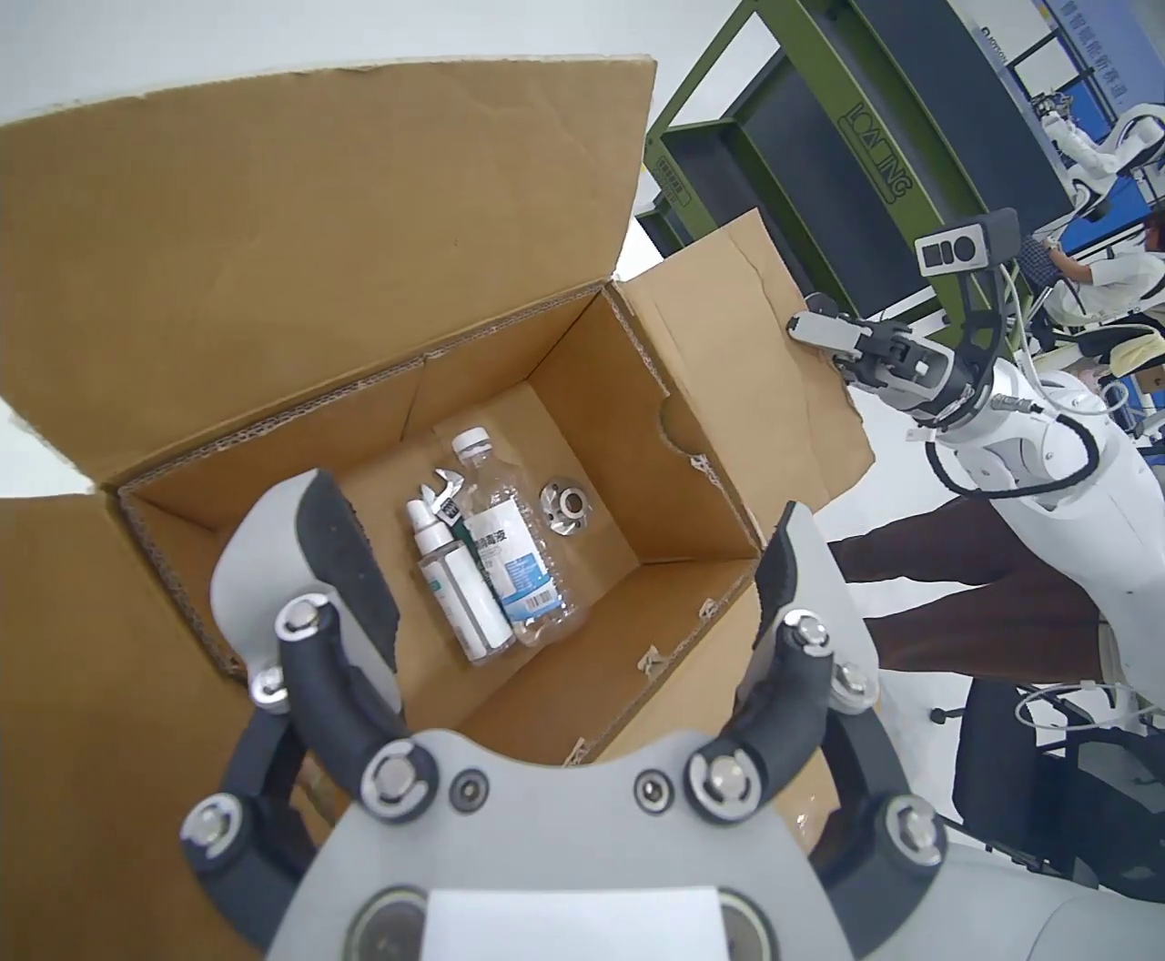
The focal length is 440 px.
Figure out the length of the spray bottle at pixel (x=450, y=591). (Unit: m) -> Approx. 0.136 metres
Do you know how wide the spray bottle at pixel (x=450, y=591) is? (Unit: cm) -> Approx. 3.9 centimetres
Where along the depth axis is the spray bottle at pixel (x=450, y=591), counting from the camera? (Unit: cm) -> Approx. 33.2 centimetres
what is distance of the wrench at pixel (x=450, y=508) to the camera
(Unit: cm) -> Approx. 37.0 centimetres
